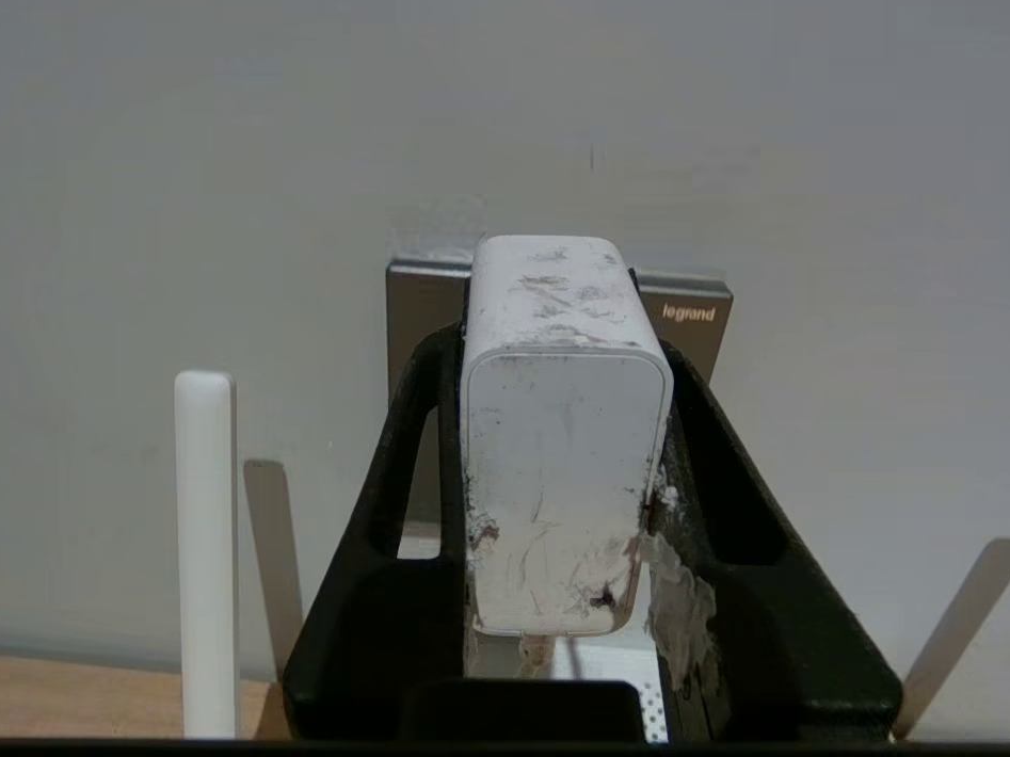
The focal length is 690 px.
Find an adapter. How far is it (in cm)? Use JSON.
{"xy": [562, 448], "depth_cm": 10.3}
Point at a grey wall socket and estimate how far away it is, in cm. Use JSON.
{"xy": [695, 309], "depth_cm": 18.8}
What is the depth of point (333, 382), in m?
0.218
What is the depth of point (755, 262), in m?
0.193
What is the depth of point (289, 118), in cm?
17.3
